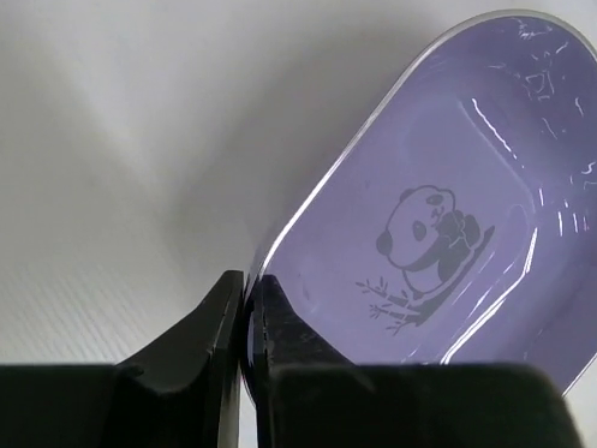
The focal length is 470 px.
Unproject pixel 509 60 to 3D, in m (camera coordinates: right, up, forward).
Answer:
(0.079, 0.061, 0.181)

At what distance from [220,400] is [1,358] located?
0.132 meters

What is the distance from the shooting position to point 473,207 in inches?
7.48

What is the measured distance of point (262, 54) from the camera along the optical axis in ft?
0.539

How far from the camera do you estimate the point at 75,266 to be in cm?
16.3

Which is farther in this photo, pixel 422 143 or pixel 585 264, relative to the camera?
pixel 585 264

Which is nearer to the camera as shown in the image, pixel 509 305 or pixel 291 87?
pixel 291 87

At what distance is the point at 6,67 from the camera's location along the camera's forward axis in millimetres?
148

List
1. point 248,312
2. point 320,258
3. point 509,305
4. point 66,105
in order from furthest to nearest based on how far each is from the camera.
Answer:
1. point 509,305
2. point 320,258
3. point 66,105
4. point 248,312

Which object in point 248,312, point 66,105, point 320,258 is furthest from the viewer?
point 320,258

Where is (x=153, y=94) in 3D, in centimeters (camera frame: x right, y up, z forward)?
(-5.0, 4.5, 15.9)

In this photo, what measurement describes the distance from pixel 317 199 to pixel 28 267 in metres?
0.107

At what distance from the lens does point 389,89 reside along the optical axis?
0.562ft

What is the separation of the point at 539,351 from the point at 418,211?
8.8 centimetres

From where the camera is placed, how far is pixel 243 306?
0.127 meters

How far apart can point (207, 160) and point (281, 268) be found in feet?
0.156

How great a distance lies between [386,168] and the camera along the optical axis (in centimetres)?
17.7

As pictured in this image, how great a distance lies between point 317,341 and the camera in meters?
0.089

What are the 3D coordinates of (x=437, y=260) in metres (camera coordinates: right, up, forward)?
(0.055, -0.014, 0.190)

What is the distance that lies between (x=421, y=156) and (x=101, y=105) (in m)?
0.116

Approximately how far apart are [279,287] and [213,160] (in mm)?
63

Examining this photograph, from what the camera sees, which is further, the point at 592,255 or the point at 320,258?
the point at 592,255

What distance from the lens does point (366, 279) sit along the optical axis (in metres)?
0.184
